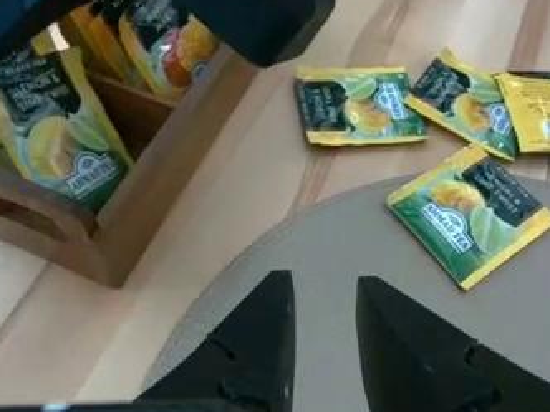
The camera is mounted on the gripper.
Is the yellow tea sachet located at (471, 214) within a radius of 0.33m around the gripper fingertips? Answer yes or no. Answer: Yes
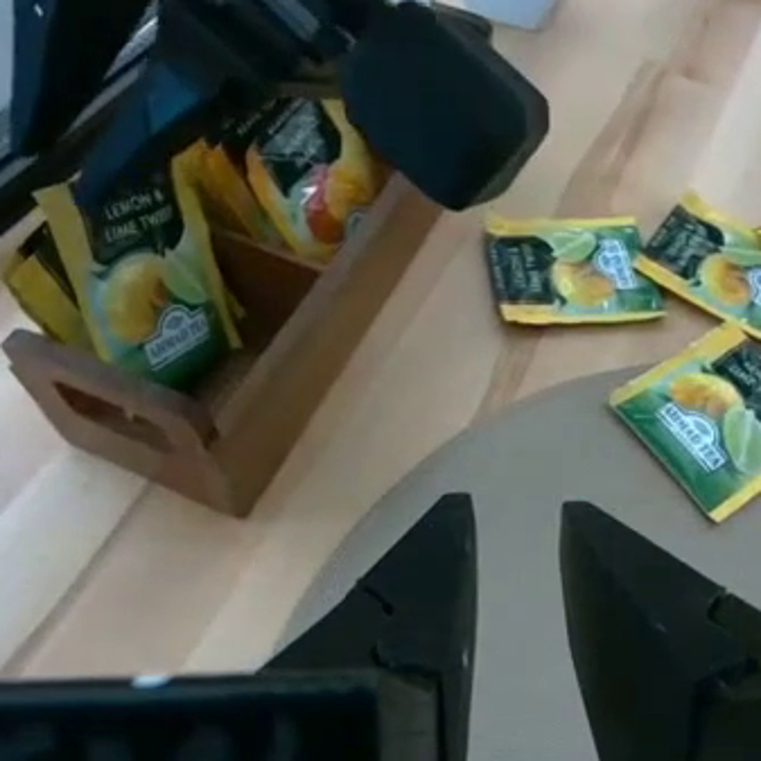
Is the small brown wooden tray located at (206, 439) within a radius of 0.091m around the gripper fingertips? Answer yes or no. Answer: No
